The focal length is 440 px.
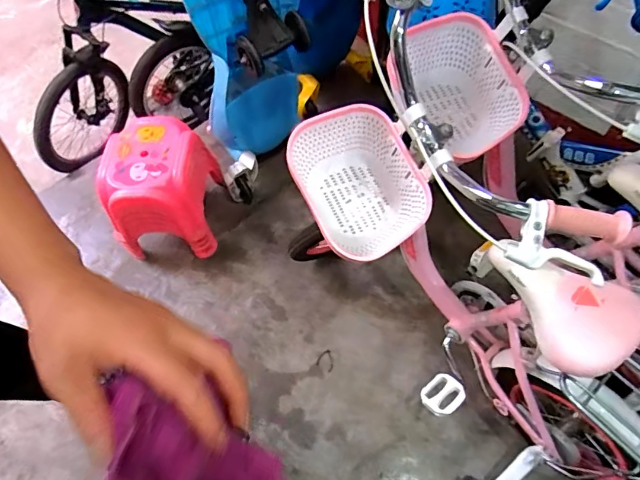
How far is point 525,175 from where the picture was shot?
107.1cm

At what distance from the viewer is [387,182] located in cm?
80.7

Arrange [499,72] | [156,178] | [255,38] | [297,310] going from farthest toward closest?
[297,310] → [156,178] → [255,38] → [499,72]

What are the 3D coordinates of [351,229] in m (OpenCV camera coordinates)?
(0.057, -0.020, 0.788)

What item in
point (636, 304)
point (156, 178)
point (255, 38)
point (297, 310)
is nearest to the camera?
point (636, 304)

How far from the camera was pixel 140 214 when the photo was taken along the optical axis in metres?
1.044

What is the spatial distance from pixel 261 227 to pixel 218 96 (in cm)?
37.3

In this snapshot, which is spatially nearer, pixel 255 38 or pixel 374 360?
pixel 255 38

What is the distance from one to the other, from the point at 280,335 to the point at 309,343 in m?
0.078

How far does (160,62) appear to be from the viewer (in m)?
1.489

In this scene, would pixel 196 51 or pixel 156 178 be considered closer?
pixel 156 178

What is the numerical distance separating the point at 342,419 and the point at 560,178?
0.747 meters

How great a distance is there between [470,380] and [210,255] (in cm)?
73.8

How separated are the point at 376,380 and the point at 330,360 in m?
0.115

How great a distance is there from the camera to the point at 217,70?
995 millimetres

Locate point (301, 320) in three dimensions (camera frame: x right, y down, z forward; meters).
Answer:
(-0.045, 0.203, 1.105)

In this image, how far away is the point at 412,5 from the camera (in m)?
0.561

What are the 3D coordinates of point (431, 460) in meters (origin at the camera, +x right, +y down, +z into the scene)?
(0.236, 0.469, 0.934)

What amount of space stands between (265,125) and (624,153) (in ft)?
2.789

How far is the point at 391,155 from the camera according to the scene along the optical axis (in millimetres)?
733

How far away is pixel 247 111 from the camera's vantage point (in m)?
1.164

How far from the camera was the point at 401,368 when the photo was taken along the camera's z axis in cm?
102.3
